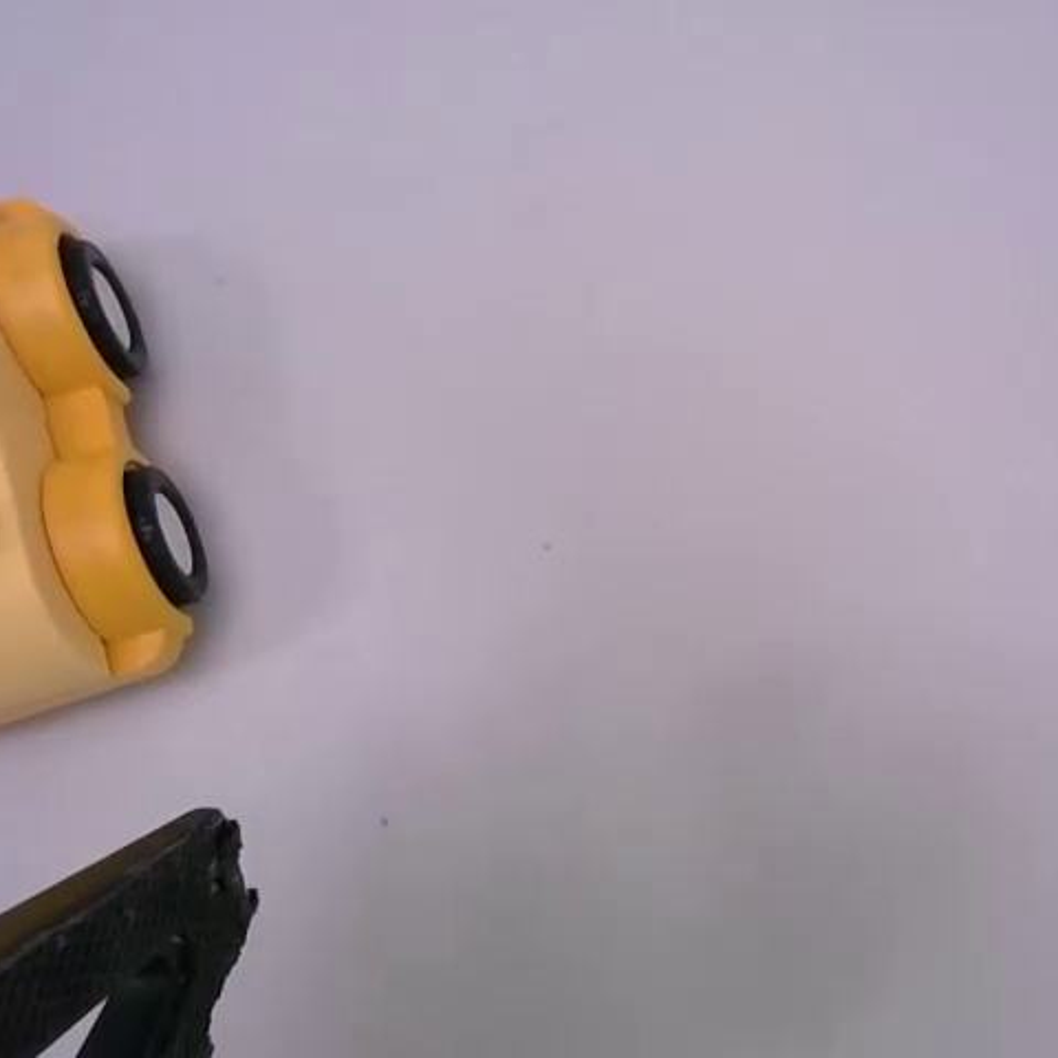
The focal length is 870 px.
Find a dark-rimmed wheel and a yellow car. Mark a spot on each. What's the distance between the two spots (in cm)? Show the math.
Dark-rimmed wheel: at (159, 516), depth ≈ 14.6 cm
Yellow car: at (76, 560), depth ≈ 13.5 cm
Offset in the image plane ≈ 1.0 cm
Depth offset = 14.6 − 13.5 = 1.1 cm
Distance = √(offset in the image plane² + depth offset²) = √(1.0² + 1.1²) = 1.5 cm
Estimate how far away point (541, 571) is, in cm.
18.1
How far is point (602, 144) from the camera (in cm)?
20.8
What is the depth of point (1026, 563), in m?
0.20
